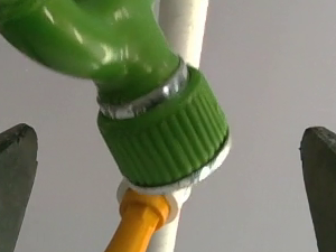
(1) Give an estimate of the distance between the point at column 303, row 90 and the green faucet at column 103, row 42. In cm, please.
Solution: Approx. 55.7 centimetres.
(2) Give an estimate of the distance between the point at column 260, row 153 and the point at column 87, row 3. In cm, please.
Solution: Approx. 57.3 centimetres.
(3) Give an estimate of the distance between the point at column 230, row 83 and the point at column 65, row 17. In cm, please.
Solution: Approx. 55.5 centimetres.
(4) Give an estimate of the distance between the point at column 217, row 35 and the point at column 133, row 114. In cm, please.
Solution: Approx. 51.9 centimetres.
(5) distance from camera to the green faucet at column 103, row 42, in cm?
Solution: Approx. 12.7 centimetres.
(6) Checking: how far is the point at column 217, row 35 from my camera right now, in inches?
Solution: Approx. 25.4 inches.
